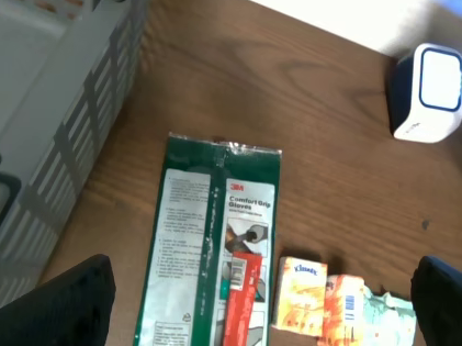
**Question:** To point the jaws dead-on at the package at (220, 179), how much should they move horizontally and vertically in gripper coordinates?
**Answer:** Move 4.8 cm left and 14.6 cm down.

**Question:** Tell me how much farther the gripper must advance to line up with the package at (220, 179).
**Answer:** About 29.3 cm, forward only.

